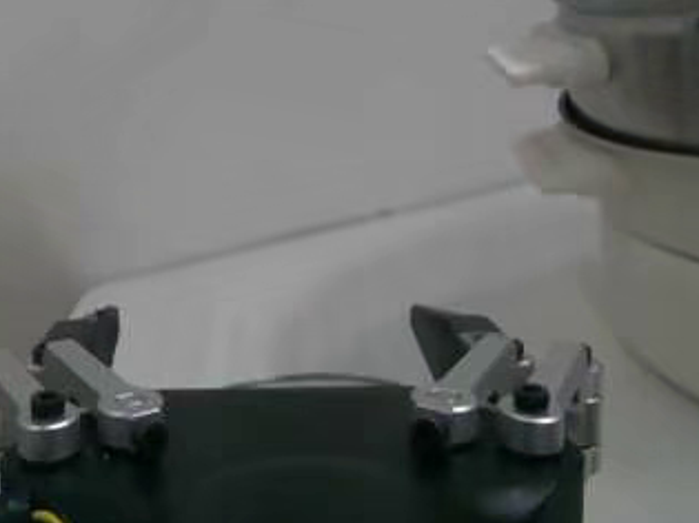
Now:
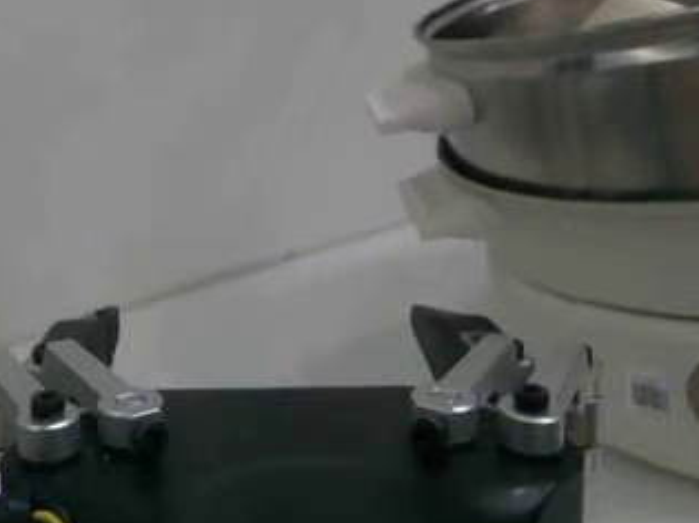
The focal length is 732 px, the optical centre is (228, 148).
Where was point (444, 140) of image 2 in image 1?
[568, 97]
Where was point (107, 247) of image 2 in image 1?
[208, 192]
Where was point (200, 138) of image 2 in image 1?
[305, 91]
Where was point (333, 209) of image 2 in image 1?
[433, 169]
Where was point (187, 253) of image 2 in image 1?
[284, 203]
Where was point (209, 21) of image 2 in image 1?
out of view
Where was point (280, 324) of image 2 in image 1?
[377, 276]
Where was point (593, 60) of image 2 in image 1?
out of view
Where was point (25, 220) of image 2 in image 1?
[132, 161]
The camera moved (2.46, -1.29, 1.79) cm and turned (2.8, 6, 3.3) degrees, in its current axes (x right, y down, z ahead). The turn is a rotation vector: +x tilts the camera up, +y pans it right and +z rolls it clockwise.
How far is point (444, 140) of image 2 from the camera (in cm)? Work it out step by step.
Same point in image 1: (568, 97)
Lens distortion: small
Without the rotation = (568, 97) rotated by (-2.8, -6, -3.3) degrees = (476, 118)
Shift in x = 476 − 444 = 32 px
Pixels from centre = 476 − 228 = 248 px
Depth = (focal length × move right − pixels from centre × move ahead) ÷ shift = (732 × 2.46 − 248 × 1.79) ÷ 32 = (1800.72 − 443.92) ÷ 32 = 1356.8 ÷ 32 = 42.4 cm
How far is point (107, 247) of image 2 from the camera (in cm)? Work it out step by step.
Same point in image 1: (208, 192)
Lens distortion: small
Without the rotation = (208, 192) rotated by (-2.8, -6, -3.3) degrees = (134, 232)
Shift in x = 134 − 107 = 27 px
Pixels from centre = 134 − 228 = -94 px
Depth = (focal length × move right − pixels from centre × move ahead) ÷ shift = (732 × 2.46 − (-94) × 1.79) ÷ 27 = (1800.72 − (-168.26)) ÷ 27 = 1968.98 ÷ 27 = 72.9 cm
